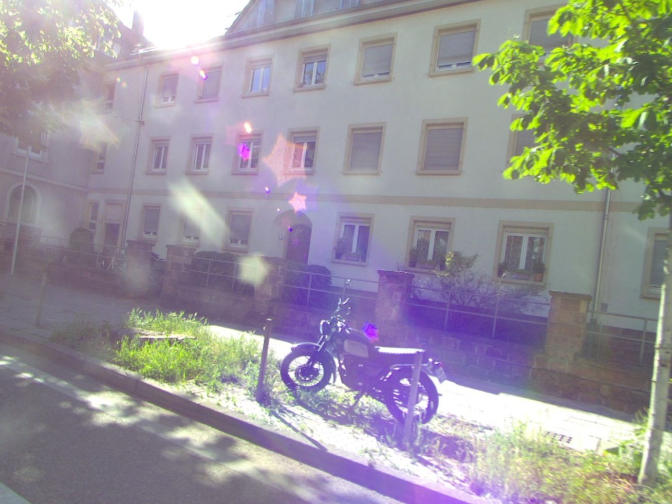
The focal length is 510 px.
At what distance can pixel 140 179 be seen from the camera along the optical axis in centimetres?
2358

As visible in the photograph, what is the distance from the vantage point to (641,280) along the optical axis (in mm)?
12931

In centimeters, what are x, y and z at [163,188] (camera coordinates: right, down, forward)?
(-779, -277, 2263)

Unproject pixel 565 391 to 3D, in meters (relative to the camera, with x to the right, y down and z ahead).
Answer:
(3.55, 2.09, 7.99)

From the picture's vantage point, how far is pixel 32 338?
700 centimetres

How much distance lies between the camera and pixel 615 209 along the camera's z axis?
43.9 ft

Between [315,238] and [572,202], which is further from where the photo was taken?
[315,238]

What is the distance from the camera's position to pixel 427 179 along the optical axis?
16.1m

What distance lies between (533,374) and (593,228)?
22.4ft

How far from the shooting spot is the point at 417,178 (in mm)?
16288

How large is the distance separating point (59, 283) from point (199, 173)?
7778 mm

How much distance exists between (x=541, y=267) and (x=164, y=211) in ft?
52.1

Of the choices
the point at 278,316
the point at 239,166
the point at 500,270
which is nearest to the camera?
the point at 278,316

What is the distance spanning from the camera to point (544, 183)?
5583mm

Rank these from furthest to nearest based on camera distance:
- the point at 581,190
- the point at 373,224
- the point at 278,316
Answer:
1. the point at 373,224
2. the point at 278,316
3. the point at 581,190

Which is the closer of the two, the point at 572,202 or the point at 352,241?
the point at 572,202

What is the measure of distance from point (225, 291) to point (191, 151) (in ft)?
37.0

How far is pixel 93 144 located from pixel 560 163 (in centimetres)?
2621

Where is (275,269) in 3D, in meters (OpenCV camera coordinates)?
(-1.38, 0.40, 11.29)

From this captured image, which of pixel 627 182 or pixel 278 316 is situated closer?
pixel 627 182

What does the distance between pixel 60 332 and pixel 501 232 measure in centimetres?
1170

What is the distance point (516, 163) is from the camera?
188 inches

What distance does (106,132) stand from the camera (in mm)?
25373
